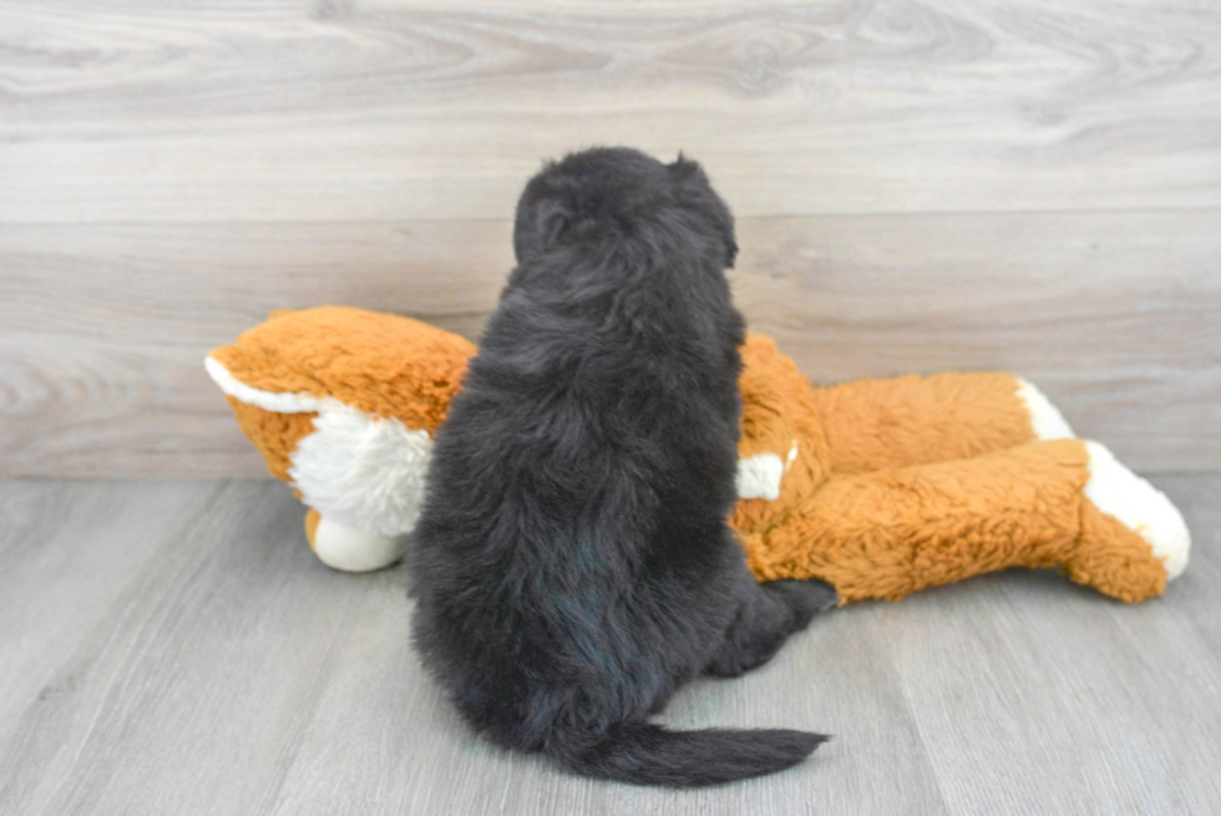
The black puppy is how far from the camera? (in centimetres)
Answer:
56.3cm
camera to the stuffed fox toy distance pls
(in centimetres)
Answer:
69.7cm
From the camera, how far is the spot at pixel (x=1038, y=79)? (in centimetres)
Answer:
72.6cm
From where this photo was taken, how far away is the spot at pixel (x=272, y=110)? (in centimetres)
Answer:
73.7cm
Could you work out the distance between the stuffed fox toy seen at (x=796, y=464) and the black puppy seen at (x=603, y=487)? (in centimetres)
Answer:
17.0cm
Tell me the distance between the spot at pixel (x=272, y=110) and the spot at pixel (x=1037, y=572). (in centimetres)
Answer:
50.2cm
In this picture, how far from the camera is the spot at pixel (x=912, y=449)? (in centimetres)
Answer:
74.7cm
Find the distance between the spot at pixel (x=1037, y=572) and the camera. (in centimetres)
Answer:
72.5cm
